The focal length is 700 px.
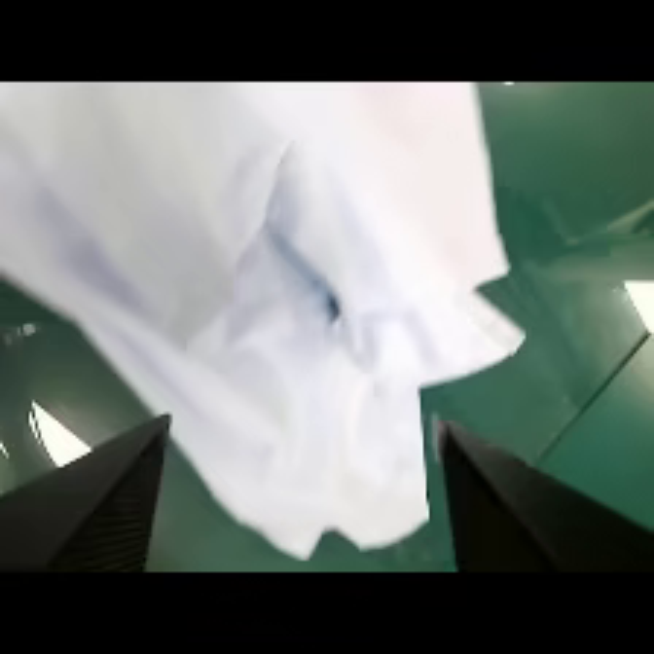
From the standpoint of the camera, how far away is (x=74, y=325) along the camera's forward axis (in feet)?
0.966

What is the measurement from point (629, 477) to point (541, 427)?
3.99 inches

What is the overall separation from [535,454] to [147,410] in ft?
0.906

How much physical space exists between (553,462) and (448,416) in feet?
0.338

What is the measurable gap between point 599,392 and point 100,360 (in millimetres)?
340

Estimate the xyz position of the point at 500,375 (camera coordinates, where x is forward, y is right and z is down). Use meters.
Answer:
(0.438, 0.122, 0.023)

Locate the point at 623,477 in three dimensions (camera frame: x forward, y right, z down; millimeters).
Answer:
(507, 230, 101)

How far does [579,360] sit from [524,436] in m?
0.063

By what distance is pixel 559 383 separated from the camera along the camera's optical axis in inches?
18.08

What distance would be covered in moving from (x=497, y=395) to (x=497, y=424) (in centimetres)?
2.0

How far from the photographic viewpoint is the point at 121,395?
1.007ft

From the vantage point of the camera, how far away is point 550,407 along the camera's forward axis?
0.461 meters

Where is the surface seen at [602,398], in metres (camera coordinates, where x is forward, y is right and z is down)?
(0.484, 0.206, 0.042)

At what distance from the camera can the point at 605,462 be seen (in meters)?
0.497

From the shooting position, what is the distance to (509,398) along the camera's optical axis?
0.446 m

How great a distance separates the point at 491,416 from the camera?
44.3cm

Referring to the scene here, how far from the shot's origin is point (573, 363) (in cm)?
46.0

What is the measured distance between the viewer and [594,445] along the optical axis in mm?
490
